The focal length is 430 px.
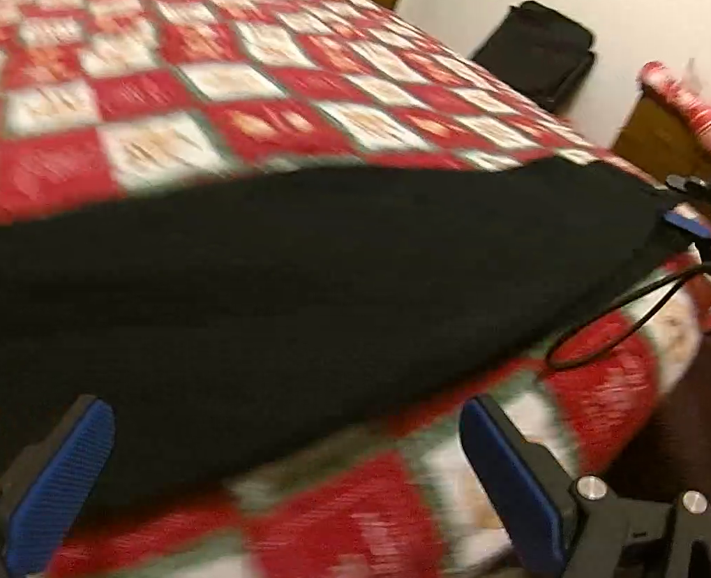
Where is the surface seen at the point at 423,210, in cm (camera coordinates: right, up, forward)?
(4.5, 5.0, 27.2)

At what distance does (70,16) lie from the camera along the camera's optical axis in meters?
0.398

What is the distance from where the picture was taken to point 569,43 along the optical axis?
69.29 inches

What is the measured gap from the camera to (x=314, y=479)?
0.165 meters

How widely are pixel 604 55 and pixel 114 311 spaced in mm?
2449

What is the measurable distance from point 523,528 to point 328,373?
4.77 inches

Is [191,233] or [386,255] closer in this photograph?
[191,233]

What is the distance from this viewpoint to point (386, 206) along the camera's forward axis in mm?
259

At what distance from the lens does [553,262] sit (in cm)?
28.3

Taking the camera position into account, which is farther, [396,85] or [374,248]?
[396,85]

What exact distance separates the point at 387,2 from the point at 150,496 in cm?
325.3

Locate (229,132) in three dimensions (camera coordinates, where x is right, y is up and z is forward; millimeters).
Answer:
(-90, 116, 289)

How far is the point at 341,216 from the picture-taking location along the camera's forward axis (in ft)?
0.788

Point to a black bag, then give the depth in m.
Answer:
(542, 53), 1.852 m

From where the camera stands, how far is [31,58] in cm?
29.7

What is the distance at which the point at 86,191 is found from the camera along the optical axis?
21.2 centimetres

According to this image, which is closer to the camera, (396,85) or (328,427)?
(328,427)

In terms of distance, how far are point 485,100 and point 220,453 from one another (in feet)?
1.958
